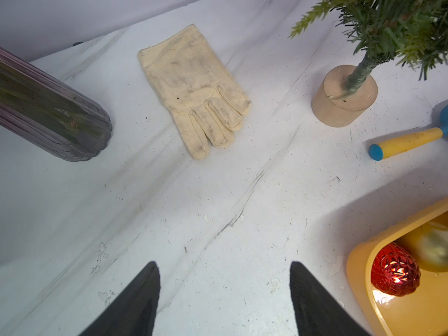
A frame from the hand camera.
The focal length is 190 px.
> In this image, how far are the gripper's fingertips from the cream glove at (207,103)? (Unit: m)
0.288
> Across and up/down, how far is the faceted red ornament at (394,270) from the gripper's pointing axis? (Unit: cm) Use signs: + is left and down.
-19.6, 11.4
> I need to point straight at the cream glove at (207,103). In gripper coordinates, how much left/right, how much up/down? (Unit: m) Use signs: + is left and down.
0.034, -0.029
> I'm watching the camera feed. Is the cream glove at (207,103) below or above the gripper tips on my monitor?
above
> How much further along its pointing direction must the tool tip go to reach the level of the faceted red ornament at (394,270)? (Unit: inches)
3.2
